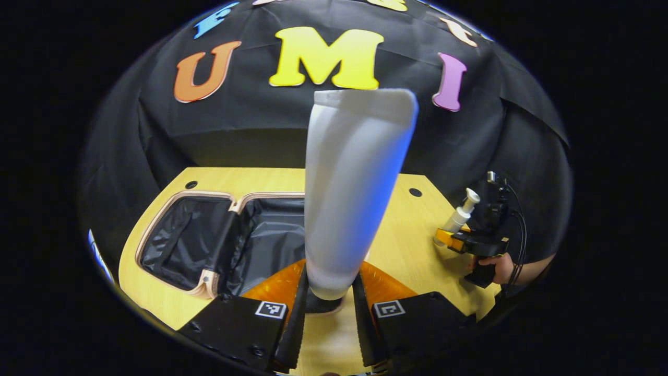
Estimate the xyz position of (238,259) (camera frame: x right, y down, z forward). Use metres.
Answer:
(-0.184, 0.153, 0.257)

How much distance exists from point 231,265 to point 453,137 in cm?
83.3

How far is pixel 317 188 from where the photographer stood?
69 millimetres

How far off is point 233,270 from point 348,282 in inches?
10.17

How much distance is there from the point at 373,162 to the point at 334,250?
0.168ft

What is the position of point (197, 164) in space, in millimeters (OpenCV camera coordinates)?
(-559, -117, 504)

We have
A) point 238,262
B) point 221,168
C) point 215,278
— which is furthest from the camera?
point 221,168

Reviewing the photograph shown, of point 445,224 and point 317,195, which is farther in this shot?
point 445,224

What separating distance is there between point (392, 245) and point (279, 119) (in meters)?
0.501

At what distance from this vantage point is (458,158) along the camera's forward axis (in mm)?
566

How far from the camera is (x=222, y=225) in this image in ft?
0.890

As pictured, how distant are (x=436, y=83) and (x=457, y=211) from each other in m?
0.487

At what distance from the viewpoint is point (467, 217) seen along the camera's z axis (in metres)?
0.274

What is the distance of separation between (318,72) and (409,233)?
56.2cm

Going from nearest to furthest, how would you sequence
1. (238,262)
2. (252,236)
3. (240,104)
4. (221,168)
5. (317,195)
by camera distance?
(317,195), (238,262), (252,236), (240,104), (221,168)

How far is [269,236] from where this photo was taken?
32.2cm

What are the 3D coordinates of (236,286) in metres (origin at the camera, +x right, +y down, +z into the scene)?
(-0.175, 0.199, 0.213)

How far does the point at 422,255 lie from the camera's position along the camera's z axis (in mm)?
319

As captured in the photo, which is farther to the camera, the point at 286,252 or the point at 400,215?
the point at 400,215

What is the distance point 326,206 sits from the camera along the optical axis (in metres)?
0.067

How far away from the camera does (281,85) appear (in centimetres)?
37.8

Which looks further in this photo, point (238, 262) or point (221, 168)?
point (221, 168)

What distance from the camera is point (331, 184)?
0.062 meters
